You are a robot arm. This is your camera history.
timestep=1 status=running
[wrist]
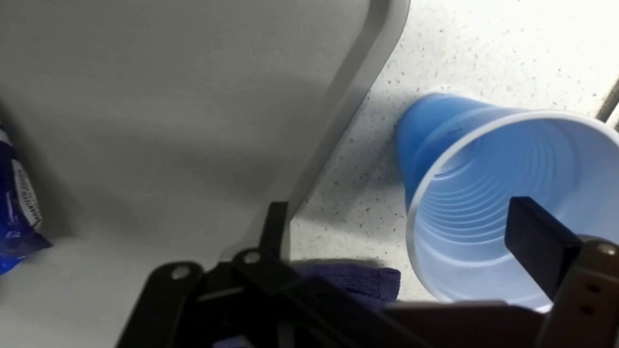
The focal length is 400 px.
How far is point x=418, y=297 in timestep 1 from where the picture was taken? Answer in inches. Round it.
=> 12 inches
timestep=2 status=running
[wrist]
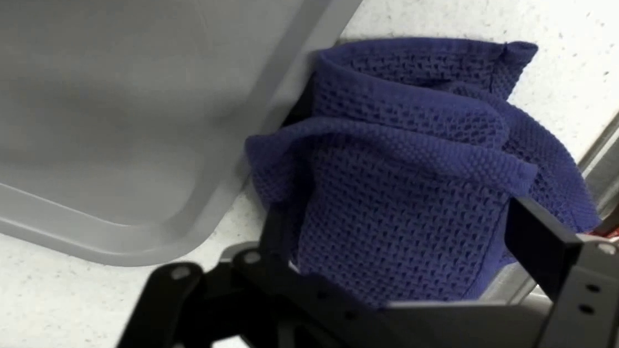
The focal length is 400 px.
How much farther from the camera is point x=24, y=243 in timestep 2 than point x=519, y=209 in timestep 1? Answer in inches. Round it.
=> 4 inches
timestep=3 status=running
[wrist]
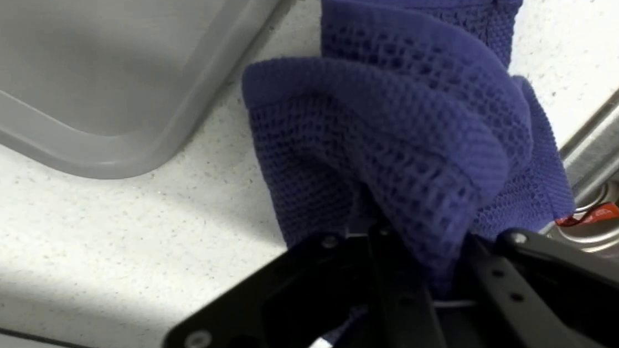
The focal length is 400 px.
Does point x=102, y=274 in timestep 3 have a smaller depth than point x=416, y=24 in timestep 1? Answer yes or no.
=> no
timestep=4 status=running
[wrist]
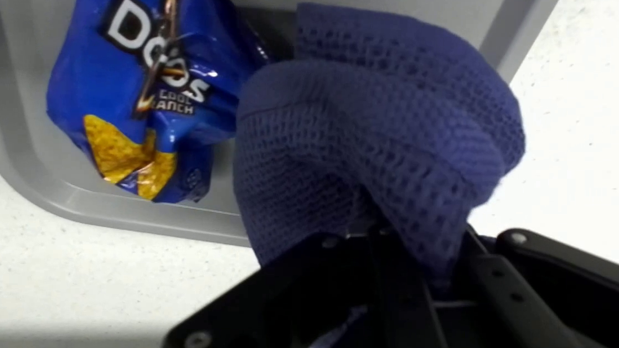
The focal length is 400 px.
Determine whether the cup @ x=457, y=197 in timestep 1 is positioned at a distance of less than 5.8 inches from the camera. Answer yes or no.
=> no
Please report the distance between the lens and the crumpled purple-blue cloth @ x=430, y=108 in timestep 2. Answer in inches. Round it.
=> 7 inches
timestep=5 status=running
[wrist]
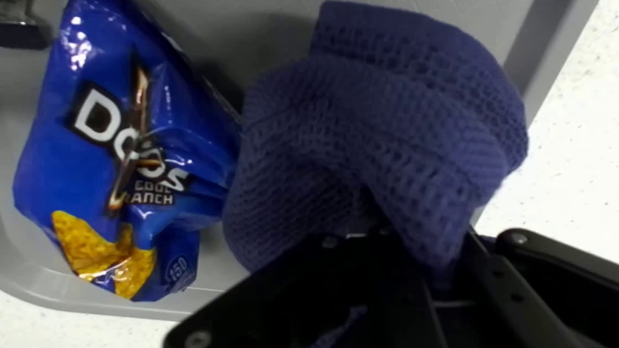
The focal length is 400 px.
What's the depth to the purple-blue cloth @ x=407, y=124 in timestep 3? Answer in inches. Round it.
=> 5 inches
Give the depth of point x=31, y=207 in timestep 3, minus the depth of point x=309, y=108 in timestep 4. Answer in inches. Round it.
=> 6 inches
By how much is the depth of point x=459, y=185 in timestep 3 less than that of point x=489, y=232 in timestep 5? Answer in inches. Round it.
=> 6 inches
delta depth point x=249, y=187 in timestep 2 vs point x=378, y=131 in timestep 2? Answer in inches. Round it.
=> 3 inches
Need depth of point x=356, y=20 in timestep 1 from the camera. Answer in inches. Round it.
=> 9 inches
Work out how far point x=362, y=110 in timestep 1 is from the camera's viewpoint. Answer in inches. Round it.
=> 10 inches
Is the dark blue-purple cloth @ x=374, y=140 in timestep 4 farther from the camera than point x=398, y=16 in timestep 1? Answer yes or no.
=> no
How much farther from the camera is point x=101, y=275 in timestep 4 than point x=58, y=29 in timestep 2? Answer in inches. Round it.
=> 8 inches
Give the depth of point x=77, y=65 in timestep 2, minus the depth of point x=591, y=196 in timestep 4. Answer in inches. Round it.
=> -4 inches
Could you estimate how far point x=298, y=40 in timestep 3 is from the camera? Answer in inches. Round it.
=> 8 inches
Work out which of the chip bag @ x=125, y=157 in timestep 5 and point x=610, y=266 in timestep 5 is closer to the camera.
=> point x=610, y=266 in timestep 5
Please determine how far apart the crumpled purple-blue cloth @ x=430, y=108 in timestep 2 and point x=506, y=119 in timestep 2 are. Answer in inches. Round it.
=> 2 inches
